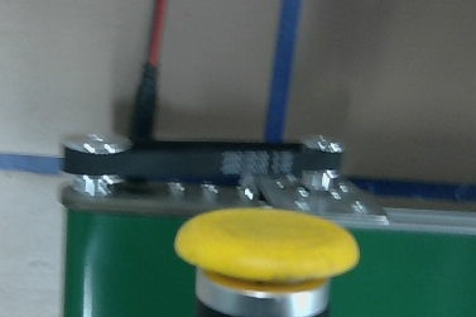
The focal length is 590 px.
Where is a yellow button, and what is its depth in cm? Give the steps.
Pixel: (254, 244)
Endpoints: (176, 245), (356, 245)
Apparent size = 356 - 176 = 180 px
Physical size ≈ 4.5 cm
Depth = focal length · physical size / apparent size = 590 · 4.5 / 180 = 14.8 cm
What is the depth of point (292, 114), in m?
0.30
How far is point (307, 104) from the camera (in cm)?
30.0
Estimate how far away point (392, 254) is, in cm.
24.8
